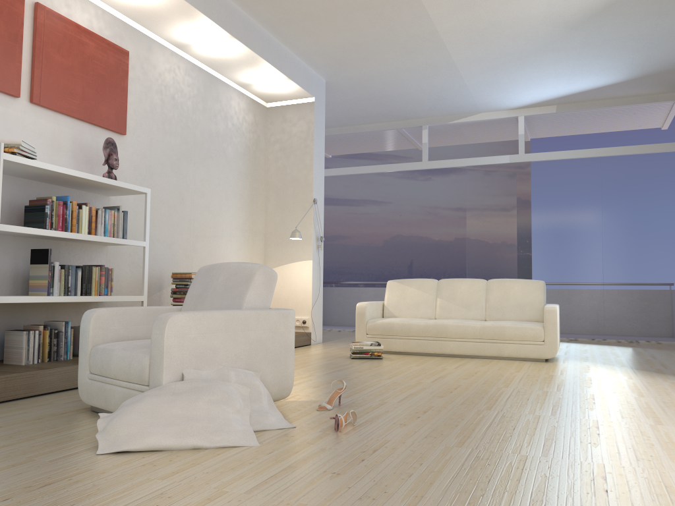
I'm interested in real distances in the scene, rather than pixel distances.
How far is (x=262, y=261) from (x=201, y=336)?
4.88m

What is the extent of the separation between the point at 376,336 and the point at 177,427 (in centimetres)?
418

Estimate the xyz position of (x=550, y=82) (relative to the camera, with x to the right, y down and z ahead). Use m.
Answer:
(2.92, -2.34, 8.02)

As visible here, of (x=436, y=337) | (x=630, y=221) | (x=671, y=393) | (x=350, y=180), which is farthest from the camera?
(x=350, y=180)

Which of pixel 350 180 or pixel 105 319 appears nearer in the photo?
pixel 105 319

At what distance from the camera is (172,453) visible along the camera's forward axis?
96.1 inches

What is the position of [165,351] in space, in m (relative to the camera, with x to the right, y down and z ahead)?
(-0.81, 0.47, 2.77)

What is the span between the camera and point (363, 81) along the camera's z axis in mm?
8050

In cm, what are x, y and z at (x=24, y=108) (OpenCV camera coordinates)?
(-238, -110, 445)

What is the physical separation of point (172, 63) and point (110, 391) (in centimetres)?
408

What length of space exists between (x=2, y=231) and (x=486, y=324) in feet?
14.7

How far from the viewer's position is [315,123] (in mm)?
7695

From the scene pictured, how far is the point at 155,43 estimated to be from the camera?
5.85 metres

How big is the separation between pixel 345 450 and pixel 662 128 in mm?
9536

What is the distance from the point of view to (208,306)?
350 centimetres

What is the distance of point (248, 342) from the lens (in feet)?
10.3

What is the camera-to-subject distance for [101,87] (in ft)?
16.8

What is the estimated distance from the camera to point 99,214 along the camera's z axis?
459cm

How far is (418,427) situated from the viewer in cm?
295

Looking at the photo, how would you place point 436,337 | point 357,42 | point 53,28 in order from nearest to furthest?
point 53,28 → point 436,337 → point 357,42

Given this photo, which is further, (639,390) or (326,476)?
(639,390)

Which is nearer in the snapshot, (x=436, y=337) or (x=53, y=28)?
(x=53, y=28)

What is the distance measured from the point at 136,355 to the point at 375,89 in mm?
6320
